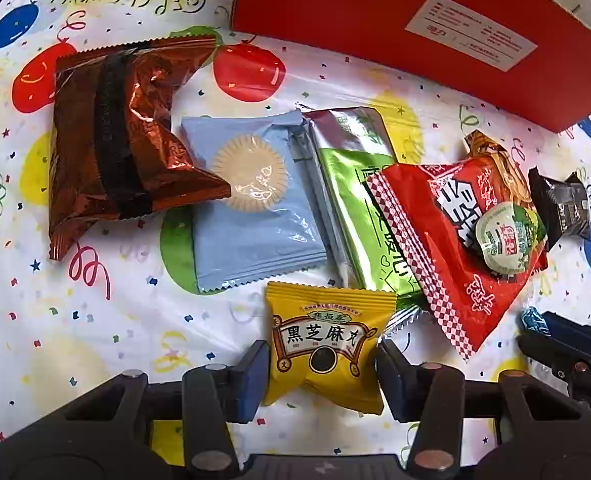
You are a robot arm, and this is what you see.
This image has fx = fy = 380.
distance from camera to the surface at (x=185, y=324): 16.3 cm
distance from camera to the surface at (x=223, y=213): 16.9 cm
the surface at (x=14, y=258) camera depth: 15.0 cm
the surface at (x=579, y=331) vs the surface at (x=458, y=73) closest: the surface at (x=579, y=331)
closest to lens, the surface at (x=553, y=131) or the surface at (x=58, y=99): the surface at (x=58, y=99)
